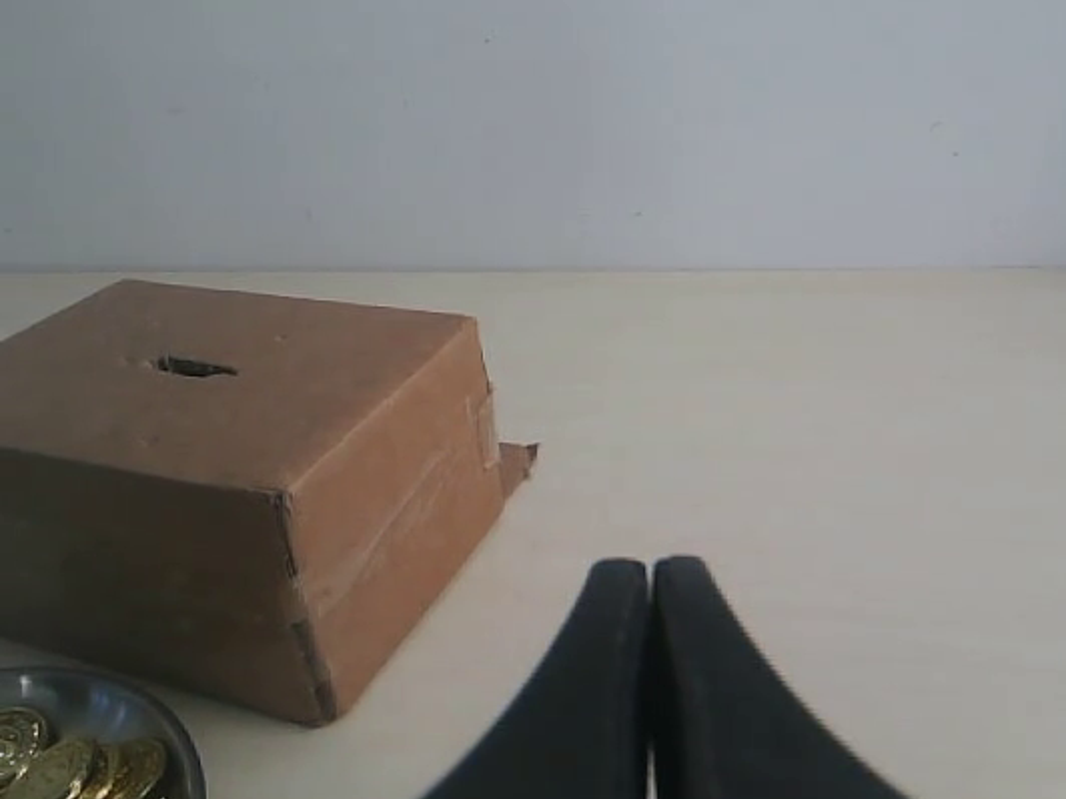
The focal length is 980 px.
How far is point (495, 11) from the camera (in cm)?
66.2
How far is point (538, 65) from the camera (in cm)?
67.7
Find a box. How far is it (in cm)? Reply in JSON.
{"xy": [247, 477], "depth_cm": 33.0}
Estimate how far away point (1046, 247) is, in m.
0.688
